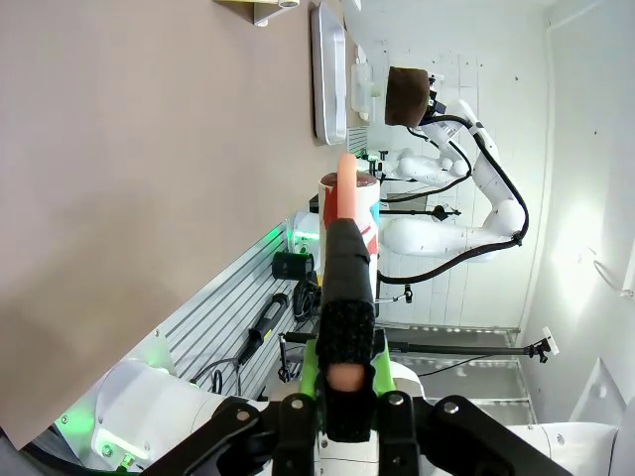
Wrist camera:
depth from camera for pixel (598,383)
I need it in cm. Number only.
187.4

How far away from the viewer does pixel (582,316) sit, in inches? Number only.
91.4

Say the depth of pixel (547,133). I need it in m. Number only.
3.162

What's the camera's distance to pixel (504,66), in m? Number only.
3.137

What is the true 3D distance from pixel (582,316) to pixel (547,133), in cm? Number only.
197.6

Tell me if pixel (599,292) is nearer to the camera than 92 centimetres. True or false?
False.

